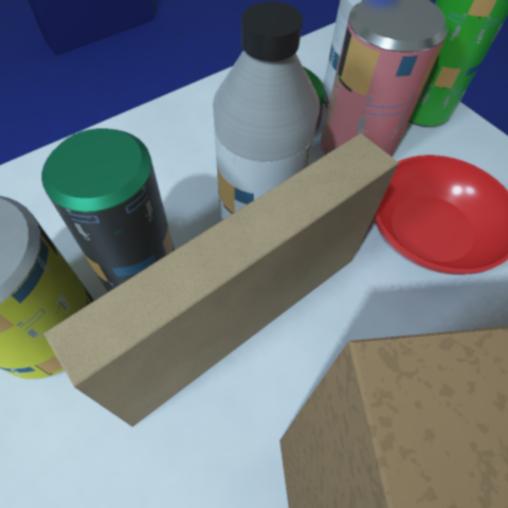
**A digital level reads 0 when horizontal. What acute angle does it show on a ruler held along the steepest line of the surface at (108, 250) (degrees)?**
approximately 90 deg

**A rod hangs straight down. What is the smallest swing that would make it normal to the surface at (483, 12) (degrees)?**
approximately 90 deg

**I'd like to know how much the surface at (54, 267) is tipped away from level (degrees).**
approximately 90 deg

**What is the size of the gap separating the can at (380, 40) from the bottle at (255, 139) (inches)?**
approximately 2.2 in

